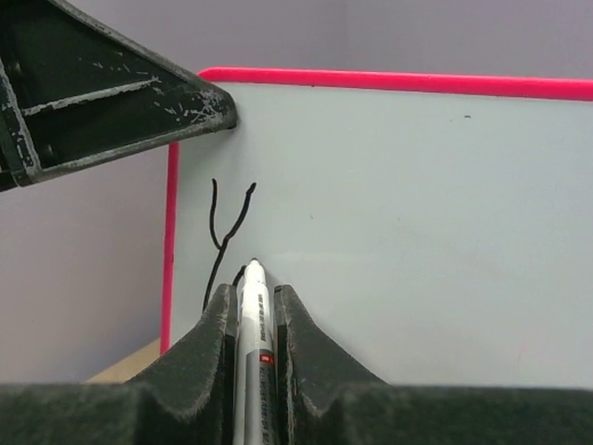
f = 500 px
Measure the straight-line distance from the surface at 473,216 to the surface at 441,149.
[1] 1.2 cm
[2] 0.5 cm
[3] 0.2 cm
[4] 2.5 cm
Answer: [4] 2.5 cm
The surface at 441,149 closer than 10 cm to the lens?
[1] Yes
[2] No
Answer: [2] No
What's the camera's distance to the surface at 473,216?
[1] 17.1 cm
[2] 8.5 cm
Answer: [1] 17.1 cm
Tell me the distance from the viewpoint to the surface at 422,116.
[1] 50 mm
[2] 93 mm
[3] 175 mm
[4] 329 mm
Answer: [3] 175 mm
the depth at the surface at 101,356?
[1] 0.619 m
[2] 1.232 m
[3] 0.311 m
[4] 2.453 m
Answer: [1] 0.619 m
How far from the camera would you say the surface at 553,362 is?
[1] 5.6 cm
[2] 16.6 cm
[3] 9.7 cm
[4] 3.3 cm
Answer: [2] 16.6 cm
